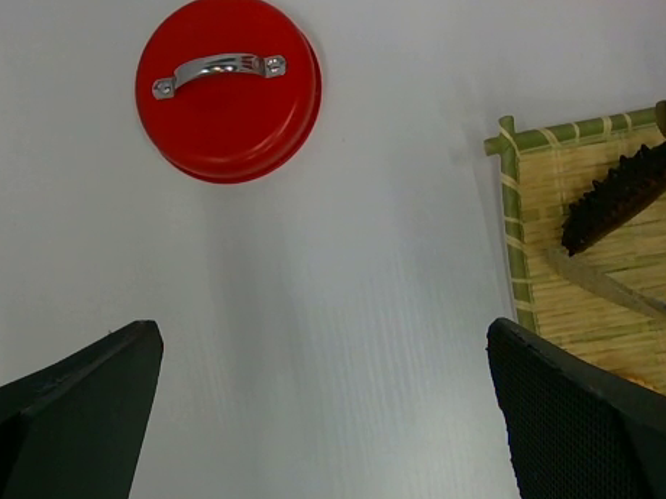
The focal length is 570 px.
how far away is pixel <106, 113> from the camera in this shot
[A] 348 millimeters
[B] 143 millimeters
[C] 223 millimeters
[A]
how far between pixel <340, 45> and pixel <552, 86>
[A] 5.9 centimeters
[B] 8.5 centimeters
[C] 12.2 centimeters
[C]
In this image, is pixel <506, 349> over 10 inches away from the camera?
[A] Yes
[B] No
[B]
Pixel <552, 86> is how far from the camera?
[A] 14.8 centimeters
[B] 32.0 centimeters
[B]
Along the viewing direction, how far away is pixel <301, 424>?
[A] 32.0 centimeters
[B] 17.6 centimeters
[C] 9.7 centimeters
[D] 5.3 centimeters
[A]
